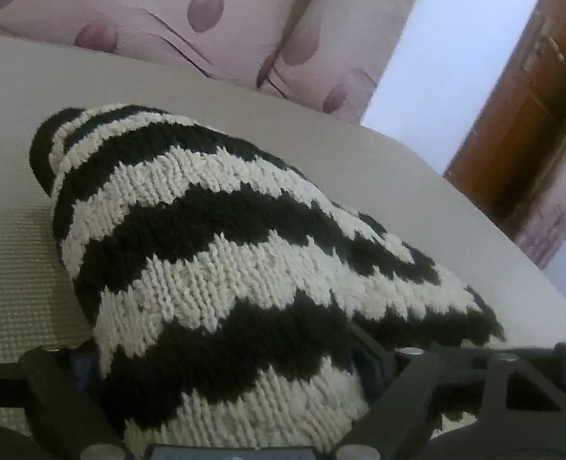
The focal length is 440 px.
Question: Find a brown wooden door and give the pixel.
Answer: 558,41

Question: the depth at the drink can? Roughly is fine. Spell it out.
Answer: not in frame

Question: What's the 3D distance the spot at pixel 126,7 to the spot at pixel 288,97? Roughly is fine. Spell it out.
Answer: twelve inches

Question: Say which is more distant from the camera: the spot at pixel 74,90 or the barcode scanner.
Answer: not in frame

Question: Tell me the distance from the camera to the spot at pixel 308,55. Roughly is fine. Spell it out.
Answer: twenty-six inches

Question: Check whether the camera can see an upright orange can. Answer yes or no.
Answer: no

